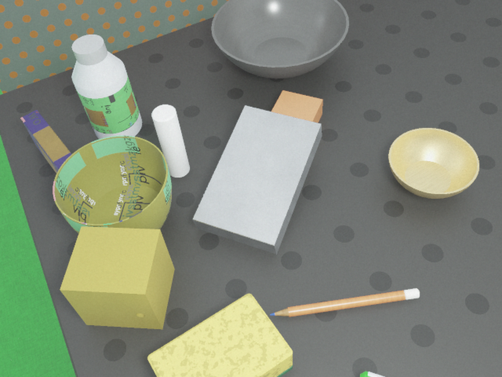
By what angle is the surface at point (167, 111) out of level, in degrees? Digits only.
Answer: 0
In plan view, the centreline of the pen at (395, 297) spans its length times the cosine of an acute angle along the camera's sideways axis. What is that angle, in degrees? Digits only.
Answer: 7
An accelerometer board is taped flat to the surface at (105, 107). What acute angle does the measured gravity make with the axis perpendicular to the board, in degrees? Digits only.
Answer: 90
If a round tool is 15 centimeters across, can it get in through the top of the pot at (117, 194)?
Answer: no
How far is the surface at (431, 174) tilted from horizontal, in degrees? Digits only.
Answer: 0
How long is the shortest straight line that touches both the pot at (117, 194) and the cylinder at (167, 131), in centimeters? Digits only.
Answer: 1
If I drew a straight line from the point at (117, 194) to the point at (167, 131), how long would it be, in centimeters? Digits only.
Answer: 9
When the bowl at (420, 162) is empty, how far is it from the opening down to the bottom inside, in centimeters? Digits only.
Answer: 3
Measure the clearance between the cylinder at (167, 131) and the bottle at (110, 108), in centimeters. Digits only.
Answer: 6
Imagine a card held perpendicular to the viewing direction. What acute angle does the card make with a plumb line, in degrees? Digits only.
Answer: 52
